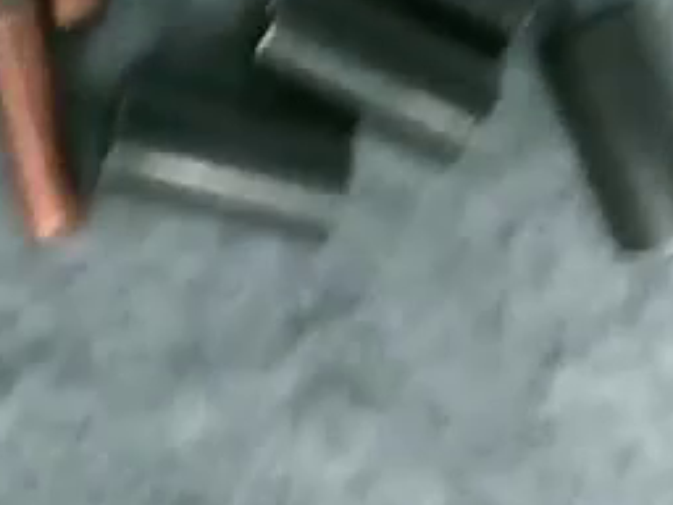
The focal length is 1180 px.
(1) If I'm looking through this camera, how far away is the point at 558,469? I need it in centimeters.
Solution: About 19.1 centimeters.
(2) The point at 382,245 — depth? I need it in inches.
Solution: About 7.2 inches.
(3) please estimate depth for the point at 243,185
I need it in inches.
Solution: Roughly 6.5 inches.
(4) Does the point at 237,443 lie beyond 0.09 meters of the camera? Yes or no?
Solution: yes
